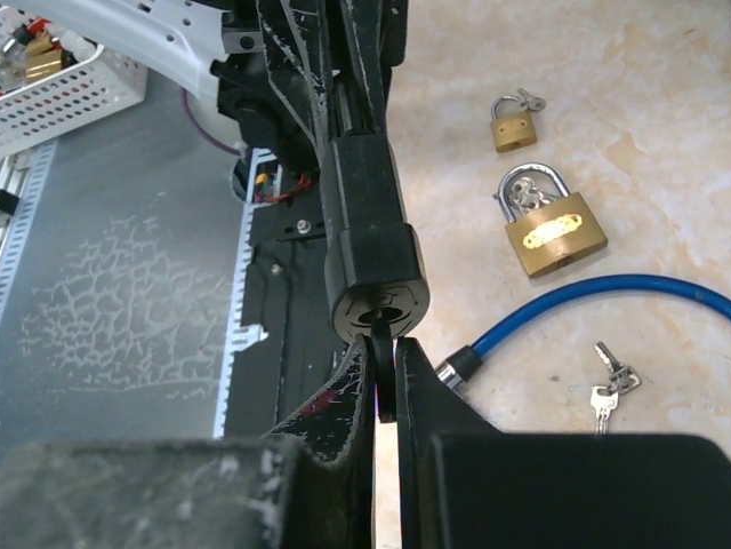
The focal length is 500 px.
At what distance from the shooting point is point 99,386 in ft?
1.74

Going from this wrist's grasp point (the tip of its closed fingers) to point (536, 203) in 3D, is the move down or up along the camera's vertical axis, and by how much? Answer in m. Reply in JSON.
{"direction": "up", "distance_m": 0.082}

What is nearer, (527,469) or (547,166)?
(527,469)

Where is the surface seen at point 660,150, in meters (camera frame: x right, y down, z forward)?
(0.244, -0.103, 0.387)

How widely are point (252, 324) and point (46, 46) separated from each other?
591 millimetres

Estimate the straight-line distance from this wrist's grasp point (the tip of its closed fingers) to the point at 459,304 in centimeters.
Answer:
27.2

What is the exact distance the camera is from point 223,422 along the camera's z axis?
455 millimetres

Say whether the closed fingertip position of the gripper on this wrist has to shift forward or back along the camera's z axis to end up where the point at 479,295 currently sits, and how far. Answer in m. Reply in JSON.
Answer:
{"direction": "forward", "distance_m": 0.258}

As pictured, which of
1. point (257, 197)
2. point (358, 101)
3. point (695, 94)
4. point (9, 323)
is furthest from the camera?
point (9, 323)

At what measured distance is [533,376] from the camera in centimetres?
36.5

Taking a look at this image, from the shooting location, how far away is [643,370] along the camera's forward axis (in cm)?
33.6

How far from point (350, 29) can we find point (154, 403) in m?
0.44

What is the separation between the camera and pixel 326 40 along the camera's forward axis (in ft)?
0.53

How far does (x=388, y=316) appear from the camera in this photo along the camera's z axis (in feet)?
0.47

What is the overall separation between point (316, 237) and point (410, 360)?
0.38 m

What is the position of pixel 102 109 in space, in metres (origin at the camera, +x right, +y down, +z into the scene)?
(-0.352, -0.222, 0.693)

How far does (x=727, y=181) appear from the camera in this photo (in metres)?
0.36

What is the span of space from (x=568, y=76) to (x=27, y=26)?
0.79 metres

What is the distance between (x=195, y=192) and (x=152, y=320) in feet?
0.50

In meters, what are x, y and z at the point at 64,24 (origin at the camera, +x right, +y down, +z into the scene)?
(-0.228, -0.190, 0.394)

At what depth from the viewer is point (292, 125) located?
44.1cm

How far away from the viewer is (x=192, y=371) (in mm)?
490

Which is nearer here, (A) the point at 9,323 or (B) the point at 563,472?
(B) the point at 563,472

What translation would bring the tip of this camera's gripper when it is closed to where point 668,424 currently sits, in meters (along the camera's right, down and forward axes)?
(0.197, 0.081, 0.168)

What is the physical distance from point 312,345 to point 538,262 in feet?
0.69

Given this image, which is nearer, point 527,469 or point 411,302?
point 527,469

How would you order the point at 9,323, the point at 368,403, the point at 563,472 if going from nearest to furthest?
the point at 563,472
the point at 368,403
the point at 9,323
